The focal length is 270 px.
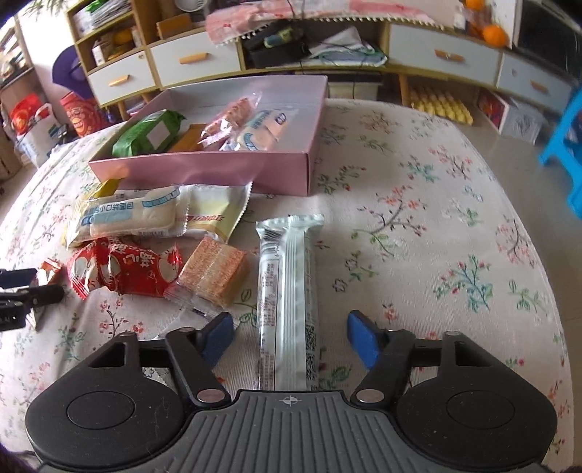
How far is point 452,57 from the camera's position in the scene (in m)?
0.68

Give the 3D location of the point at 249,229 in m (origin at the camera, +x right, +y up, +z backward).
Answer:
(-0.033, 0.017, -0.215)

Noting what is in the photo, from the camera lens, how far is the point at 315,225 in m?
0.16

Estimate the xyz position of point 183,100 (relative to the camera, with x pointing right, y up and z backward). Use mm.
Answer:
(-170, 239, -357)

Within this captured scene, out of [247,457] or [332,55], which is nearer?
[247,457]

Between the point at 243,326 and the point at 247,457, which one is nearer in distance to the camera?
the point at 247,457

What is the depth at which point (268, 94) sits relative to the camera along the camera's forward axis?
1.106 ft

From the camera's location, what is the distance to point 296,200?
0.23m

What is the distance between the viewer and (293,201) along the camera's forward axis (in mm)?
229

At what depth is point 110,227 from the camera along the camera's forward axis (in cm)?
19.0

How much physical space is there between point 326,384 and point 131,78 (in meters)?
1.31

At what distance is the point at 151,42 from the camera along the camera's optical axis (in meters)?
0.75

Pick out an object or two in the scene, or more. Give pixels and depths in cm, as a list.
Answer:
- silver snack bar (287,302): 12.8 cm

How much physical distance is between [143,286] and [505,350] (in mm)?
258

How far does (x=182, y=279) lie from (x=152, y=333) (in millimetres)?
47

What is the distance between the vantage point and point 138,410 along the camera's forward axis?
4.6 centimetres

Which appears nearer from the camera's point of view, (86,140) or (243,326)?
(243,326)

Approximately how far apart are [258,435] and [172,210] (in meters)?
0.20
